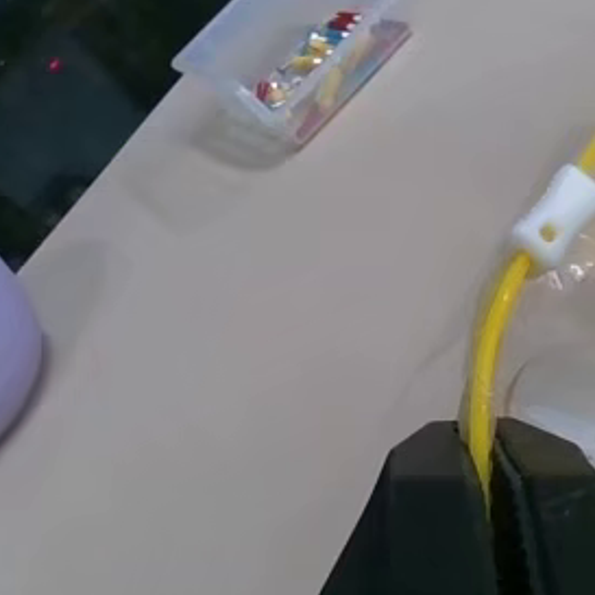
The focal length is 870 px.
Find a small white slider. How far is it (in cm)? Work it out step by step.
Position in the image: (552, 219)
Edges: (530, 251), (592, 178)
Size in the image = √((592 - 530)² + (251 - 178)²) = 96 px
Physical size ≈ 1.2 cm
Distance from the camera = focal length · physical size / size in the image = 870 · 1.2 / 96 = 10.9 cm
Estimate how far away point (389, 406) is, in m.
0.277
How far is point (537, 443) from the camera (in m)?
0.088
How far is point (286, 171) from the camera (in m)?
0.416
